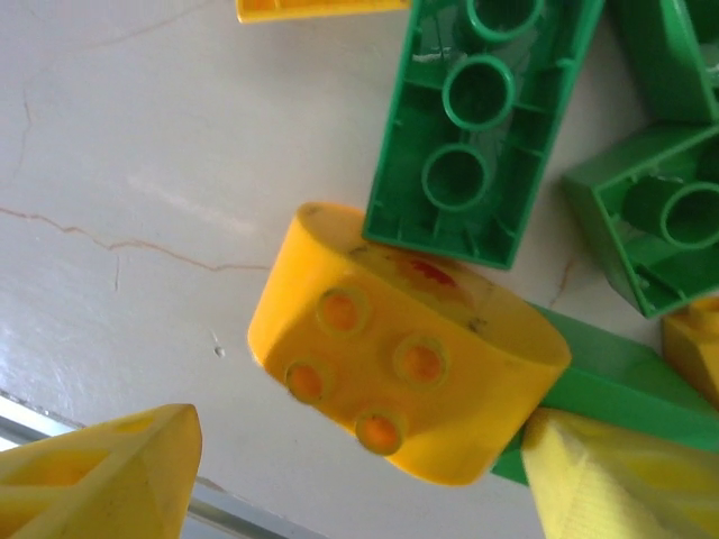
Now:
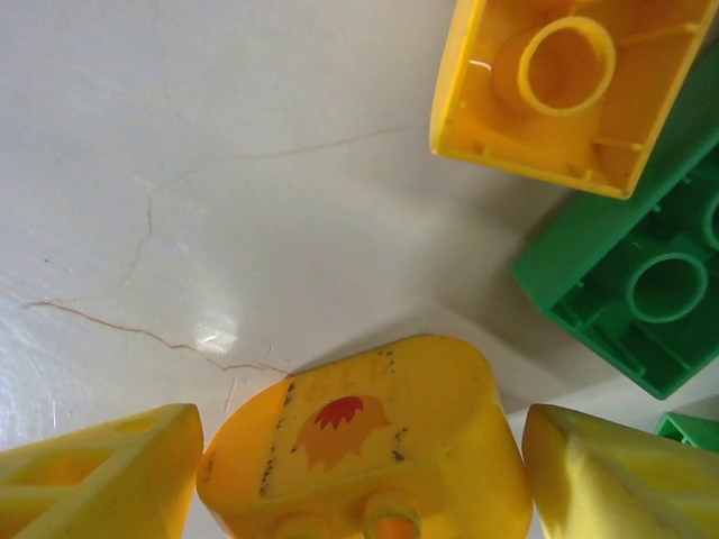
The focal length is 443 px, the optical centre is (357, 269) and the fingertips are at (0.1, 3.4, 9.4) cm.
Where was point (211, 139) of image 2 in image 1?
[61, 32]
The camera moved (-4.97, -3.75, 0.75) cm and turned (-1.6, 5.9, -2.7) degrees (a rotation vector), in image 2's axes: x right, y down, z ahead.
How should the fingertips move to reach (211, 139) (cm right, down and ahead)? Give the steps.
Match in image 1: (61, 32)
Lens distortion: small
Corrected for the turn = (61, 32) rotated by (1.6, -5.9, 2.7) degrees = (-3, -20)
Parallax in x = -3 - 211 = -214 px
Pixels from centre = -3 - 357 = -360 px
Depth = (focal length * move right - pixels from centre * move ahead) / parallax = (443 * (-4.97) - (-360) * 0.75) / (-214) = (-2201.71 - (-270)) / (-214) = -1931.71 / (-214) = 9.0 cm
Right of the camera = (x - centre x) * depth / focal length = (211 - 357) * 9.0 / 443 = -3.0 cm
Down from the camera = (y - centre y) * depth / focal length = (139 - 269) * 9.0 / 443 = -2.6 cm
Offset = (right, down, depth) - fingertips = (-3.0, -2.6, 9.0) - (0.1, 3.4, 9.4) = (-3.1, -6.0, -0.4) cm
If I closed now, would that point be between the fingertips? no
